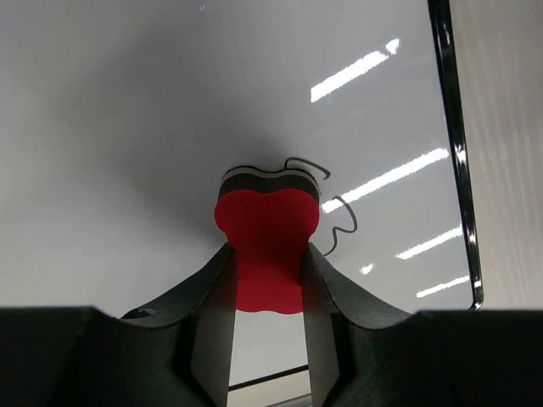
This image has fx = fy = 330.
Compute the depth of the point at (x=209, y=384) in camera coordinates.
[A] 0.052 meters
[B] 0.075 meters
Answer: [B]
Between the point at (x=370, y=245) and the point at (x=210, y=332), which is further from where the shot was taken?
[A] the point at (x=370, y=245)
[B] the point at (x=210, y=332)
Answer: [A]
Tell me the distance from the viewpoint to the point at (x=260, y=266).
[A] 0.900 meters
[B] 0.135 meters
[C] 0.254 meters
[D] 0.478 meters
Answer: [B]
